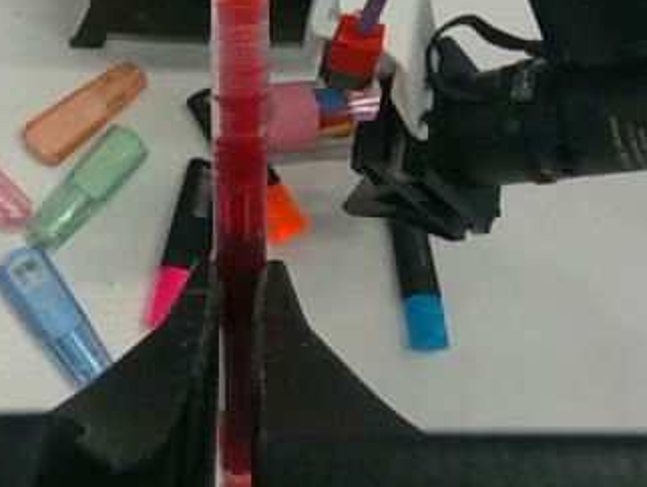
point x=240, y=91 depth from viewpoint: 12.3 cm
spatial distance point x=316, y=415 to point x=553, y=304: 51.9 cm
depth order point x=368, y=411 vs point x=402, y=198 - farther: point x=402, y=198
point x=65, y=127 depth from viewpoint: 41.8 cm
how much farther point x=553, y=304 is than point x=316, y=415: 49.1 cm
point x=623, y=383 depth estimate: 58.9 cm
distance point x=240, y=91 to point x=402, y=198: 30.8 cm
